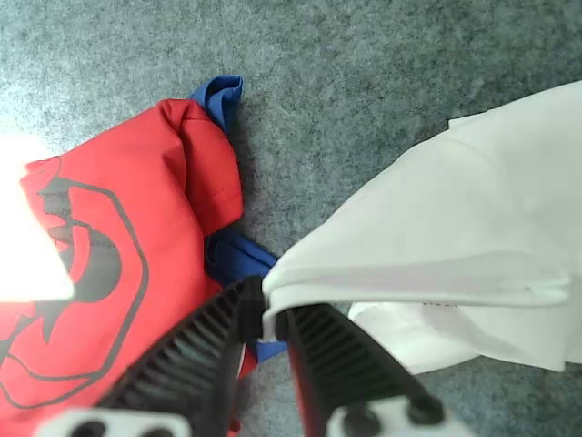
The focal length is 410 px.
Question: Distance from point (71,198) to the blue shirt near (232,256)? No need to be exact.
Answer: ~9 centimetres

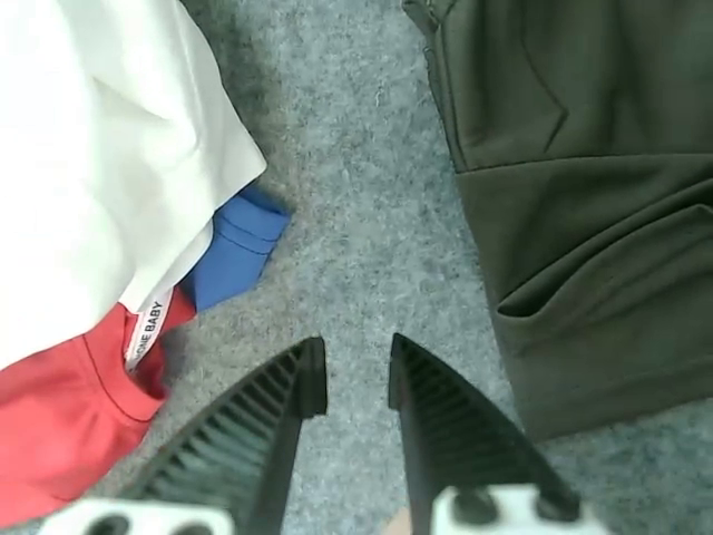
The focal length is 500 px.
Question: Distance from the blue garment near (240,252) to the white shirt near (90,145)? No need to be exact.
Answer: ~7 centimetres

